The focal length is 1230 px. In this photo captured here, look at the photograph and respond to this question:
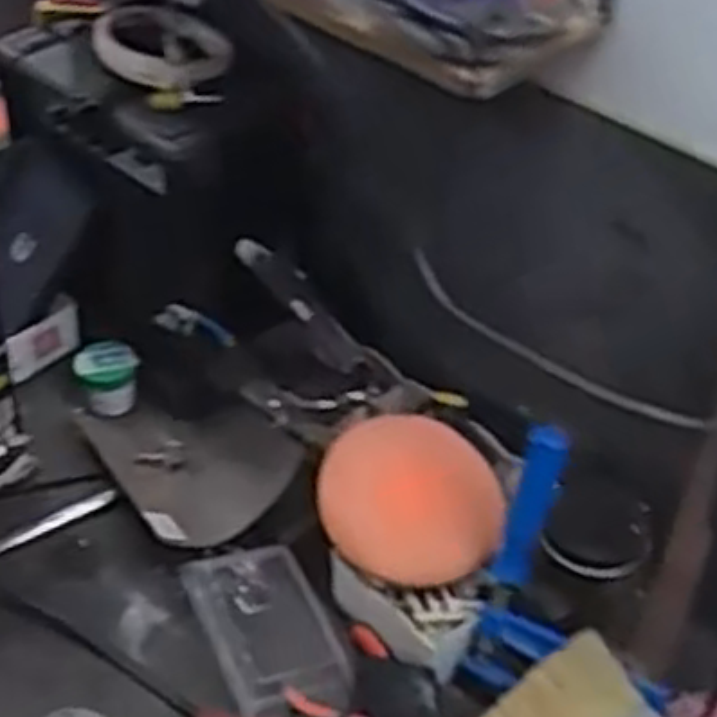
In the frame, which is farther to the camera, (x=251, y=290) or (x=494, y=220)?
(x=251, y=290)

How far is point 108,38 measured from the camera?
0.870 metres

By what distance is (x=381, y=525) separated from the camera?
0.851 m

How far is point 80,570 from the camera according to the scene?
89.7cm

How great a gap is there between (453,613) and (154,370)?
1.096 feet

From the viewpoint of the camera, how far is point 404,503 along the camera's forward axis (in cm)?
85.5

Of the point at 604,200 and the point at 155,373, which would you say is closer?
the point at 604,200

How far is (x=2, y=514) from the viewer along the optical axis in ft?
3.044

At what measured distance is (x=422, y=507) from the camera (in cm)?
85.6

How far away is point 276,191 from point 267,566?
28.5cm

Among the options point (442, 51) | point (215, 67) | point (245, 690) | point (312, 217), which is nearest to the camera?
point (442, 51)

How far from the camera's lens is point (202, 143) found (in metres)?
0.861

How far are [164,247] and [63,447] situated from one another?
0.187 meters

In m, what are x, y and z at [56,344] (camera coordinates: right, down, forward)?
(-0.263, -0.011, 1.055)

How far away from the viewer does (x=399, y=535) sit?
0.853 metres

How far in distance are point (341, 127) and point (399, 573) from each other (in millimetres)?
326

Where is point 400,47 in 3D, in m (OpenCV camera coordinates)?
(0.024, -0.174, 0.683)

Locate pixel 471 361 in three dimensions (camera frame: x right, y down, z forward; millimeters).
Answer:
(89, 1, 997)

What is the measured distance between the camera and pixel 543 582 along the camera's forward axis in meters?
0.825

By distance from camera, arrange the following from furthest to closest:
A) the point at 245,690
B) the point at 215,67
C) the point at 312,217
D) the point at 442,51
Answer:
1. the point at 312,217
2. the point at 215,67
3. the point at 245,690
4. the point at 442,51

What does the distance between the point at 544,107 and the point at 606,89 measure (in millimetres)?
39

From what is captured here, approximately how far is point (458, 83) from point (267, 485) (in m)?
0.352

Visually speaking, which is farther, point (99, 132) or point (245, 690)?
point (99, 132)
